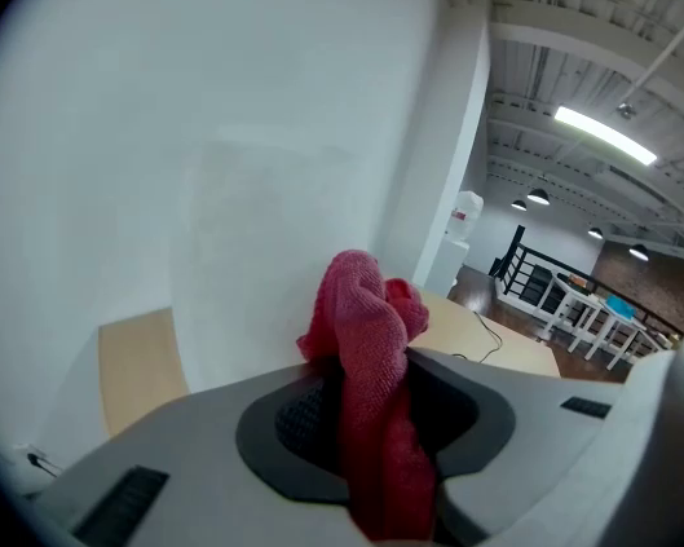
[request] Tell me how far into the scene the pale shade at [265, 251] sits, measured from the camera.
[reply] 619 millimeters
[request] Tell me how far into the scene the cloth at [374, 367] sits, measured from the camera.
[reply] 87 millimeters
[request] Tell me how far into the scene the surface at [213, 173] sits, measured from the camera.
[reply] 399 millimeters
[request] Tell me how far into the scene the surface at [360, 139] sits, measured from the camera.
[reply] 662 millimeters
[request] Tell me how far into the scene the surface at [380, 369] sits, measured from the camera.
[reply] 87 millimeters
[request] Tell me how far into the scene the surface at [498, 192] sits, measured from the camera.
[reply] 3966 millimeters
